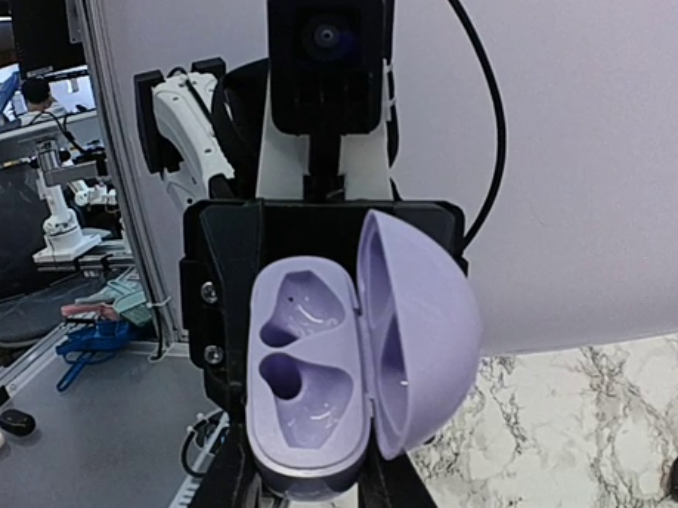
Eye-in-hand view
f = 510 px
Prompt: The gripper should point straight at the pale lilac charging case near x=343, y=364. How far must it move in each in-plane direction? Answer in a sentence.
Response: Go 0.2 inches right and 0.9 inches up.

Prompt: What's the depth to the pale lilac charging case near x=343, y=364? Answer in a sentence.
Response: The depth is 3.3 inches.

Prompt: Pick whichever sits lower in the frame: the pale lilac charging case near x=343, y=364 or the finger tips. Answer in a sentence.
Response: In the frame, the finger tips appear lower than the pale lilac charging case near x=343, y=364.

